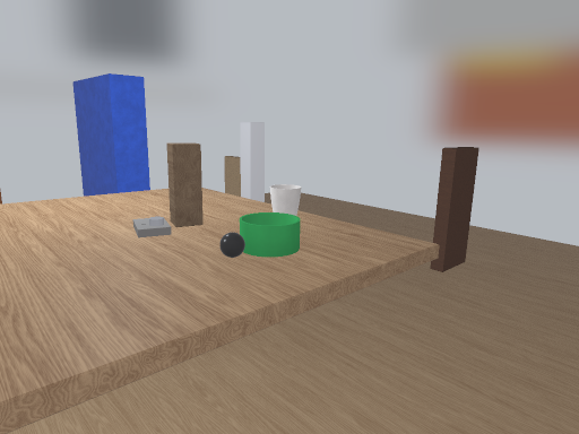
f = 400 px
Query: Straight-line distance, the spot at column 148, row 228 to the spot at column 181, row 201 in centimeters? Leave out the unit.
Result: 10.2
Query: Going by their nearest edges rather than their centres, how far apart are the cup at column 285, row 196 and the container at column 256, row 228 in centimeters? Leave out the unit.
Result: 8.5
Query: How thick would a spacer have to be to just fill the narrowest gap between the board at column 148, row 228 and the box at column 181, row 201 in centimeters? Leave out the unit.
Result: 1.8
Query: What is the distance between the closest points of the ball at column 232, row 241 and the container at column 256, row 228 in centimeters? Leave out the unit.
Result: 0.7
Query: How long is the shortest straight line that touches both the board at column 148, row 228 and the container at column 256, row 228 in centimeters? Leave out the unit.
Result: 16.2
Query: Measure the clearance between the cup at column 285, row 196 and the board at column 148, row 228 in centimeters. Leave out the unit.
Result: 21.9
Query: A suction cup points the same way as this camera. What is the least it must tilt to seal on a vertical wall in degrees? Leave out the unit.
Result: 13
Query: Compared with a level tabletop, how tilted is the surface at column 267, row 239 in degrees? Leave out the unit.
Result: 89
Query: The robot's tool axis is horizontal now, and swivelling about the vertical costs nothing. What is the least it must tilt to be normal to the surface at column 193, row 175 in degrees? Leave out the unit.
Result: 0
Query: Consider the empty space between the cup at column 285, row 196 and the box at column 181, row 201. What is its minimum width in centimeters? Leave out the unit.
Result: 14.8
